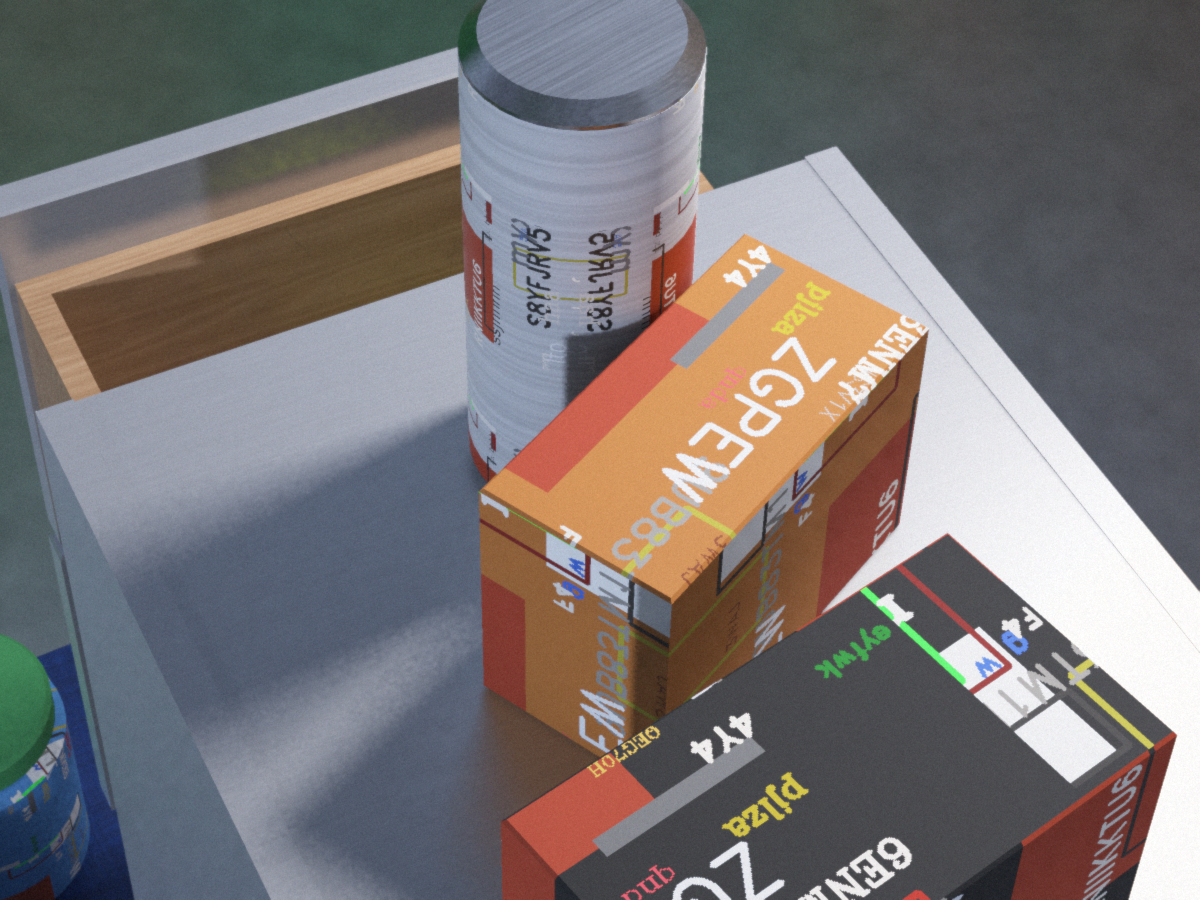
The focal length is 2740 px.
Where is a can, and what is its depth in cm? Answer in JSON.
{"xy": [570, 197], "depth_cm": 58.2}
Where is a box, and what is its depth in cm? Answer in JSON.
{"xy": [697, 496], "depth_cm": 58.0}
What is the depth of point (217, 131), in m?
0.776
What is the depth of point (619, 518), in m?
0.575
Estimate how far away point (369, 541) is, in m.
0.661
